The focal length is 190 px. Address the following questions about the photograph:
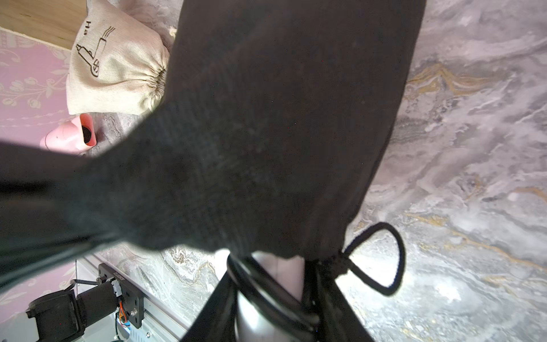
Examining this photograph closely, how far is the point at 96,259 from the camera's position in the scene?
51.4cm

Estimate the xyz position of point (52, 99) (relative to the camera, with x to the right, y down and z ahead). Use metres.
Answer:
(-0.624, -0.180, 0.540)

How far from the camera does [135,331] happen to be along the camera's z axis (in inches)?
15.74

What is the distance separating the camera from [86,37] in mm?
283

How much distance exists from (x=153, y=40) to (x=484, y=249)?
1.357ft

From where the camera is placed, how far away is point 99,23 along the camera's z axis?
0.932 ft

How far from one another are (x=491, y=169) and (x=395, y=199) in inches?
2.37

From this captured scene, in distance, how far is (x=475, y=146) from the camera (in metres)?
0.134

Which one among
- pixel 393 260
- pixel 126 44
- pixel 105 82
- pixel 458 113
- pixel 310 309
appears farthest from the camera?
pixel 105 82

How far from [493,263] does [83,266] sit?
86.4 cm

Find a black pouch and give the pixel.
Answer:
[281, 133]

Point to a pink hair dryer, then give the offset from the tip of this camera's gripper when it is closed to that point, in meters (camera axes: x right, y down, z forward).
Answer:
[71,136], offset (-0.439, -0.114, 0.318)

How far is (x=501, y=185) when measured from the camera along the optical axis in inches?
5.07

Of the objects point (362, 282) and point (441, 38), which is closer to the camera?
point (441, 38)

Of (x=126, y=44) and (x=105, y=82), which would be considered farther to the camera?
(x=105, y=82)

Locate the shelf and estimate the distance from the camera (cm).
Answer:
(48, 20), 40.5 cm

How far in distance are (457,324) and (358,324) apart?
159mm

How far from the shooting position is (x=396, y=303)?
0.537 feet

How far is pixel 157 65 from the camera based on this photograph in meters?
0.275

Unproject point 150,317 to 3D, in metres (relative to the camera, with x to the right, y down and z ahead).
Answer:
(-0.246, 0.277, 0.382)
